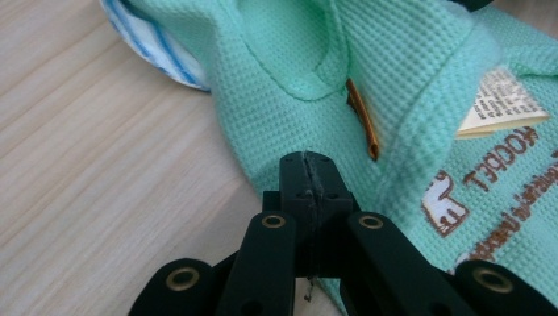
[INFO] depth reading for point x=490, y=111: 4in
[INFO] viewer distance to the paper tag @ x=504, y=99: 4in
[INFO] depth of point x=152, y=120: 5in
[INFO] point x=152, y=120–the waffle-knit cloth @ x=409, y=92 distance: 4in
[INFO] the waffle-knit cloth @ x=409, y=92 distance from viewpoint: 4in
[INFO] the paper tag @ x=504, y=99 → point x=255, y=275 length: 4in
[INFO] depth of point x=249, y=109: 4in
